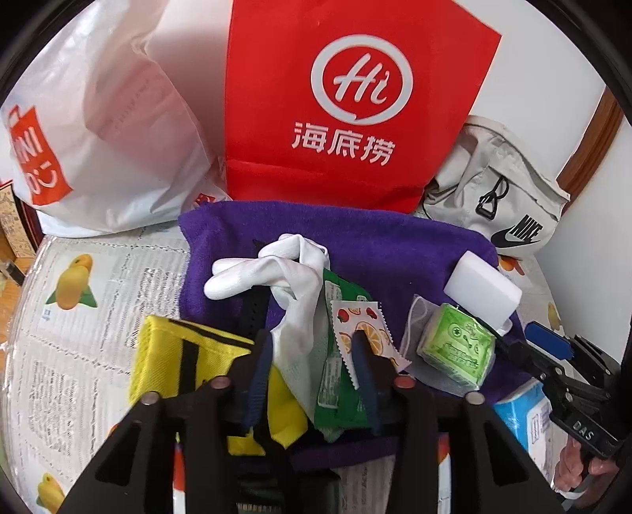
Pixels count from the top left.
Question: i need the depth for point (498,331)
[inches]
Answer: 8.2 in

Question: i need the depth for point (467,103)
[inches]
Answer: 6.0 in

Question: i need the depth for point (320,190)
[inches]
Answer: 9.7 in

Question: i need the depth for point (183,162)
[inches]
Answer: 7.4 in

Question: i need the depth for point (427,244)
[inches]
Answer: 10.6 in

